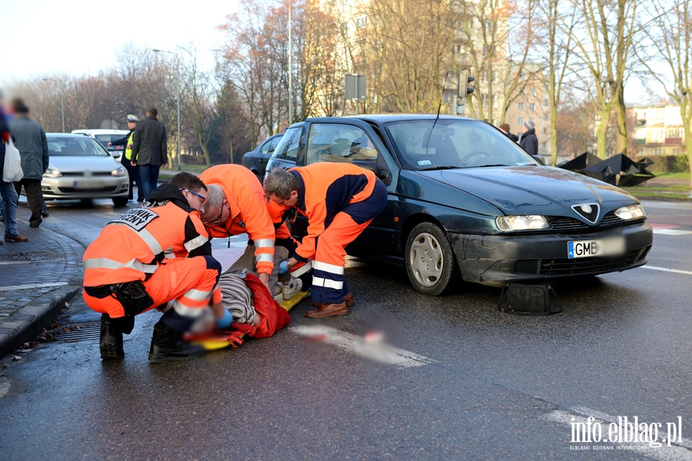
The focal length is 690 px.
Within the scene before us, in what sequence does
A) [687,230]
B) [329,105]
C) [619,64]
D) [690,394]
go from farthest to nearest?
[329,105] > [619,64] > [687,230] > [690,394]

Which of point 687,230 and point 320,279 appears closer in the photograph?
point 320,279

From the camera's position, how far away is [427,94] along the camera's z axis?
31.3 metres

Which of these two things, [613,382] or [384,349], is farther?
[384,349]

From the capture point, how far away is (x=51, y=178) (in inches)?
576

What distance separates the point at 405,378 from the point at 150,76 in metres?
5.00

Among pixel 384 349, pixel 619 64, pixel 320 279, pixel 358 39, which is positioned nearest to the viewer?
pixel 384 349

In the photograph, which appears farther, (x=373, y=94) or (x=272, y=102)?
(x=272, y=102)

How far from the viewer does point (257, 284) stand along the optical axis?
5.15 m

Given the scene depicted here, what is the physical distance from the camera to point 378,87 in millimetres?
33094

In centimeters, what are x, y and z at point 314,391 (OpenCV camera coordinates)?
(-18, 90, 386)

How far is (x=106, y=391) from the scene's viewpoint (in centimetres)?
400

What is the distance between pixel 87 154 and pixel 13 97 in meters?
15.0

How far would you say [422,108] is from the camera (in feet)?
103

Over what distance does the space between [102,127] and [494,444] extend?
398 centimetres

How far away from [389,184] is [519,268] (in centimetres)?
160

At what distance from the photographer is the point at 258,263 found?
5.31 m

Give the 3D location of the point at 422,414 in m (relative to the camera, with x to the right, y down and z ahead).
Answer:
(0.39, 0.93, 3.49)

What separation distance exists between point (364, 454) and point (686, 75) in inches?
1168

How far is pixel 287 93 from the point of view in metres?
43.5

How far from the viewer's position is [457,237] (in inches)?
225

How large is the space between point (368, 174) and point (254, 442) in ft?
10.3

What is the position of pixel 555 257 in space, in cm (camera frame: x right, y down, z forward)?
(163, 21, 538)
